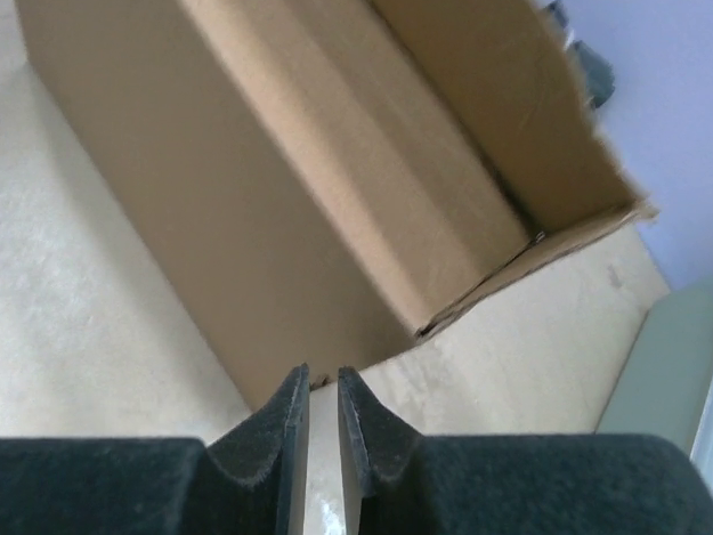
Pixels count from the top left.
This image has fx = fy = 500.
I'm checking: the surface at (121, 258) further than 67 centimetres from the camera?
A. Yes
B. No
B
Depth of the surface at (64, 313) from the viewer?
A. 25.2 centimetres
B. 16.9 centimetres
A
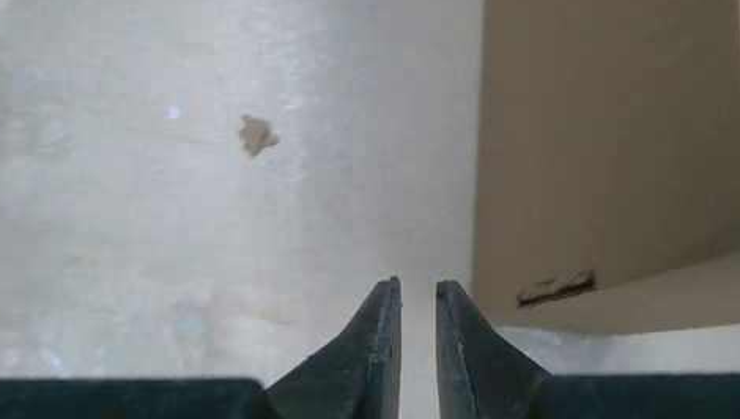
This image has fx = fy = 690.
I'm checking: the surface at (414, 63) further than 41 centimetres from the camera?
A. No
B. Yes
A
Depth of the surface at (440, 85) from the viewer?
A. 41.4 centimetres
B. 19.9 centimetres
C. 28.7 centimetres
C
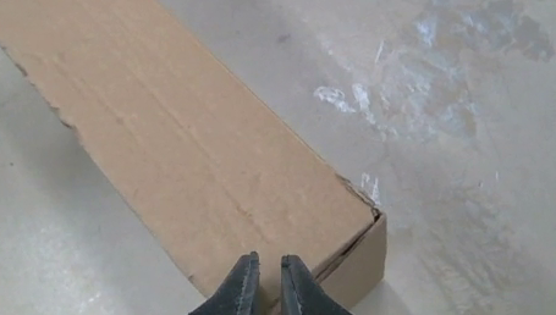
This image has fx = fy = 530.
I'm checking: the surface at (273, 57) further than 20 centimetres from the camera?
A. No
B. Yes
B
Depth of the surface at (320, 131) from the viewer?
A. 38.4 centimetres
B. 21.2 centimetres
A
